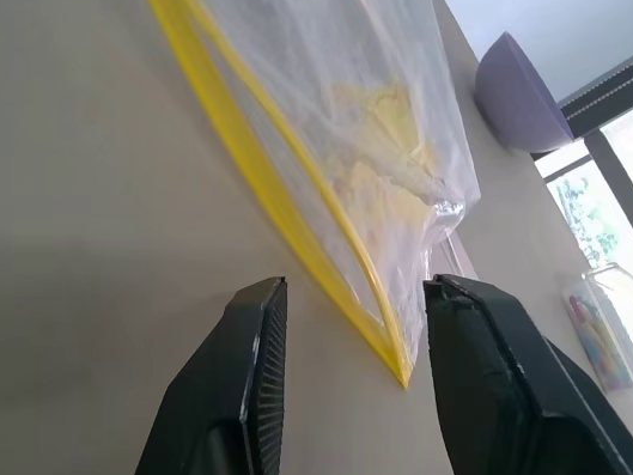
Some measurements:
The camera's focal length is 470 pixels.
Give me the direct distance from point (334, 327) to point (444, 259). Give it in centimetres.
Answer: 7.6 cm
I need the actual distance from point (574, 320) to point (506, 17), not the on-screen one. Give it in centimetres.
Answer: 59.3 cm
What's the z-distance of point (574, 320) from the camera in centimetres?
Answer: 38.4 cm
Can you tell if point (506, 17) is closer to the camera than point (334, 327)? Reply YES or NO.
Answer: NO
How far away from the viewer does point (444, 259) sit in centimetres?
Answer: 19.2 cm
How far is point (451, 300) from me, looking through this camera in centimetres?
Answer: 8.2 cm
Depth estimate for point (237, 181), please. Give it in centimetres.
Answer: 12.9 cm
